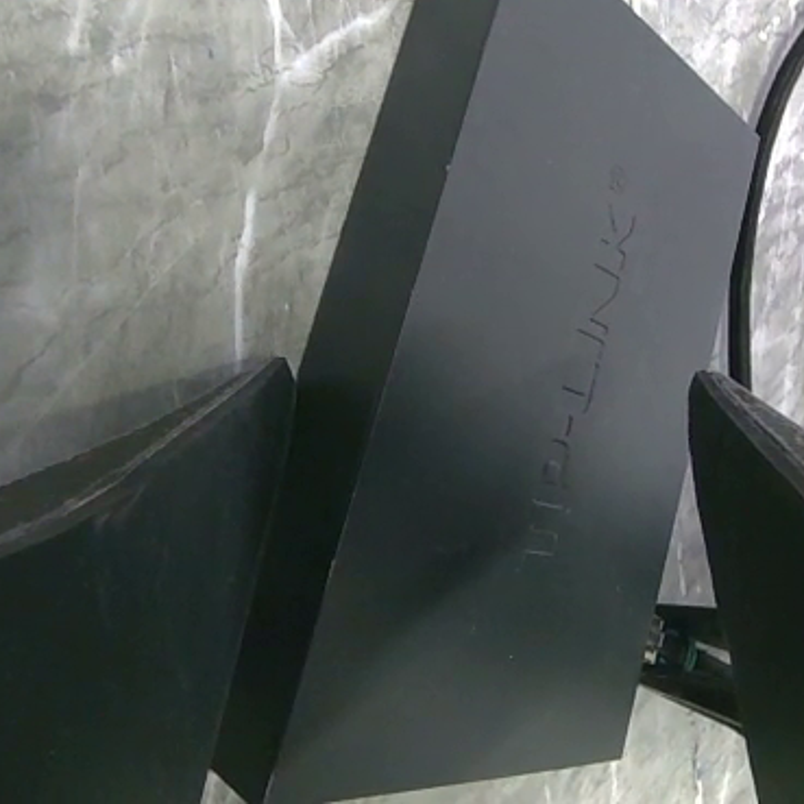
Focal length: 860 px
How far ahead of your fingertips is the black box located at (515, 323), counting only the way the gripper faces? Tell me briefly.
15 millimetres.

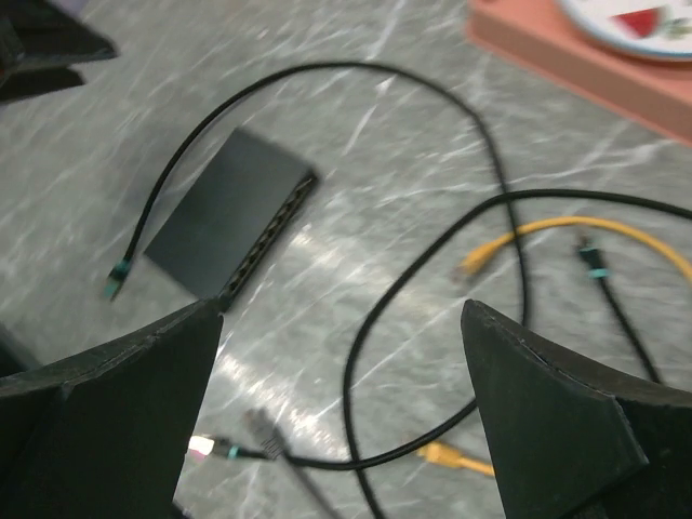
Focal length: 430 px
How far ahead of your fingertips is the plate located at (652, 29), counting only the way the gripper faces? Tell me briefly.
269 millimetres.

